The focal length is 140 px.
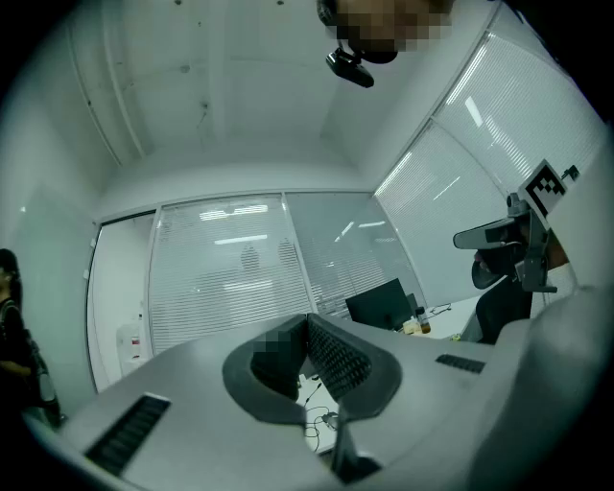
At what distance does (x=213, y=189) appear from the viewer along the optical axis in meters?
1.315

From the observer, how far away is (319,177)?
5.808 feet

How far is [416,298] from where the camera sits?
1.373 m

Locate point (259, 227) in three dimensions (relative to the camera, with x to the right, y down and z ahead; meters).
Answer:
(-0.450, -0.156, 1.305)

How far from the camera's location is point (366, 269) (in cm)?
137.9

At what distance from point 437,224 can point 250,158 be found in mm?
2333

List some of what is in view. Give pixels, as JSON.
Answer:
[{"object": "mouse", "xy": [331, 419]}]

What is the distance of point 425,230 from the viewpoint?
1.376m

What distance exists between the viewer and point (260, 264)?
45.87 inches

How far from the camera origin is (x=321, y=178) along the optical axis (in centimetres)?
176.9

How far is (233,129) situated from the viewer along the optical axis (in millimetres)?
1698

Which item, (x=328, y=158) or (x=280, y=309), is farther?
(x=328, y=158)

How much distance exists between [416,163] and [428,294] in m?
1.545

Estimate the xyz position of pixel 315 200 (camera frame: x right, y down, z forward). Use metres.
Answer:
(0.082, -0.495, 1.601)

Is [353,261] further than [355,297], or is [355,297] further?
[353,261]

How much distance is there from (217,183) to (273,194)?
64.2 centimetres

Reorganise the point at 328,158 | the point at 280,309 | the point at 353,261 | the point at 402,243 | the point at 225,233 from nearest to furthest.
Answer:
the point at 280,309
the point at 225,233
the point at 353,261
the point at 402,243
the point at 328,158

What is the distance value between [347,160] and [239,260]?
220.5 cm
